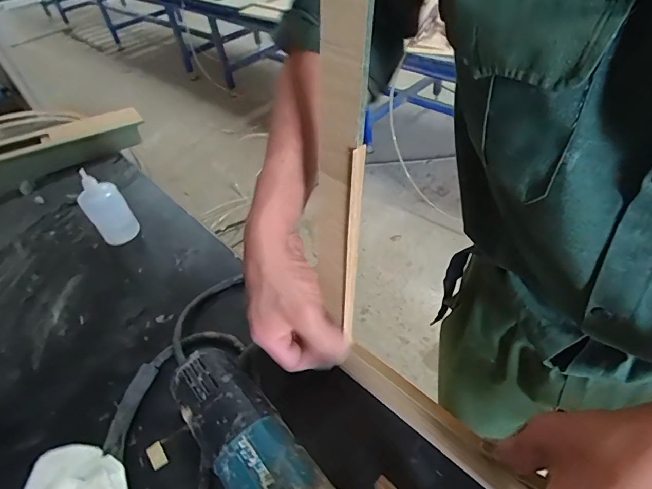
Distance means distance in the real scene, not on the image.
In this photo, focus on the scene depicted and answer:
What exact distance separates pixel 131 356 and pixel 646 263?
1.621 ft

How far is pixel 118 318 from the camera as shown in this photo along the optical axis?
51.0 cm

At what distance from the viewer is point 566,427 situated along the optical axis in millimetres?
249

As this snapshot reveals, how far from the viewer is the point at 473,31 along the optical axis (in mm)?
213

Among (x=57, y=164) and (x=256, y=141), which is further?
(x=256, y=141)

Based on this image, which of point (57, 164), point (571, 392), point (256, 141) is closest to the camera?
point (571, 392)

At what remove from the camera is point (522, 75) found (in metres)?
0.21

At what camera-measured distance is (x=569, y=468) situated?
235mm

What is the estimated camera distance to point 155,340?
1.616ft

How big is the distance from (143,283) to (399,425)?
37.2cm

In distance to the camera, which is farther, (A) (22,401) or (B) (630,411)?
(A) (22,401)

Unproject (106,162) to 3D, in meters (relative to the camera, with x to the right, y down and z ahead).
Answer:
(-0.406, -0.152, 0.793)

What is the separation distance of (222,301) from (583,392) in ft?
1.39

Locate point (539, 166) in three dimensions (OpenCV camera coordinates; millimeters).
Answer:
(131, -48, 242)

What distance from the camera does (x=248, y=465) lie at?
0.31 m

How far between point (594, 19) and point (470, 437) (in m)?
0.29

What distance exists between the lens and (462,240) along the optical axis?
162.7cm

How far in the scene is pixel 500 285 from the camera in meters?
0.48

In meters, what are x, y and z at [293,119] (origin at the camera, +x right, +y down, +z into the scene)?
(-0.027, -0.107, 0.354)

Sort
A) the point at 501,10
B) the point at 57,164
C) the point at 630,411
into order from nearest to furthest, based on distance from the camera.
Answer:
the point at 501,10 < the point at 630,411 < the point at 57,164

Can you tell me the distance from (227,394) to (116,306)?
0.822 feet

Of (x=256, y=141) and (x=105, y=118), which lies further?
(x=256, y=141)

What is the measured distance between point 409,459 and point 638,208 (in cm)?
26.9
